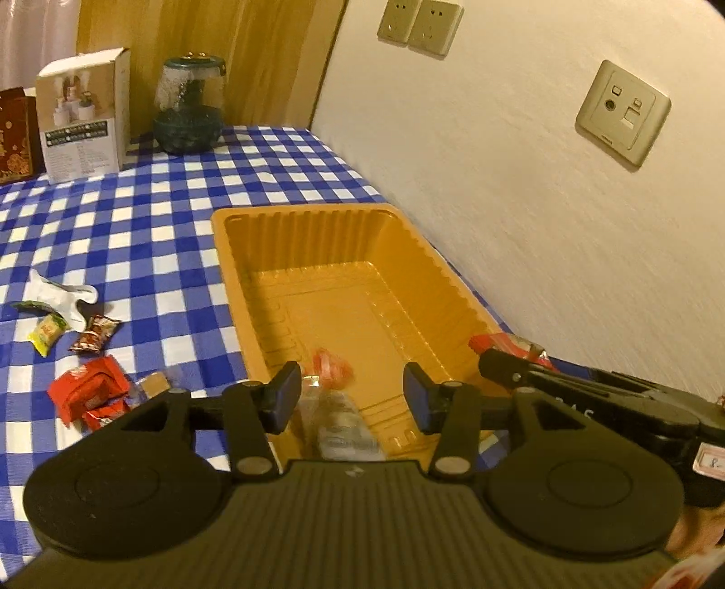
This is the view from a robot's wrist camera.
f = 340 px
pixel column 98, row 229/pixel column 558, row 34 farther from lens ... Pixel column 98, row 229.
pixel column 503, row 364 depth estimate ... 0.176 meters.
depth at pixel column 392, row 454 ... 0.242 meters.
pixel column 167, row 489 camera distance ... 0.047 meters.
distance camera to pixel column 343, row 445 ... 0.187 meters.
pixel column 596, row 341 z-depth ... 0.294 meters.
